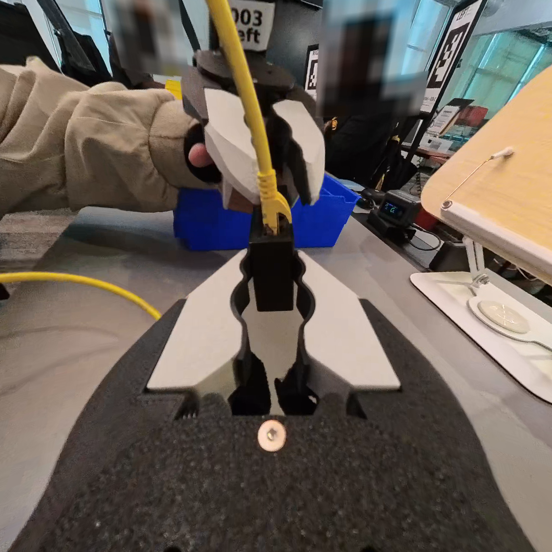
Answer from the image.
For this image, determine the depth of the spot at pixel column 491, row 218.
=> Roughly 27.6 centimetres.
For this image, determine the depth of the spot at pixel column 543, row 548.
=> Roughly 15.3 centimetres.
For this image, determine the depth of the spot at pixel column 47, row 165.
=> Roughly 25.5 centimetres.
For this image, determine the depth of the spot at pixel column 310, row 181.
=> Roughly 12.9 centimetres.
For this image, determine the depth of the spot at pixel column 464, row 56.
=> Roughly 453.8 centimetres.
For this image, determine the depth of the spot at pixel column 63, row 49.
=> Roughly 128.7 centimetres.
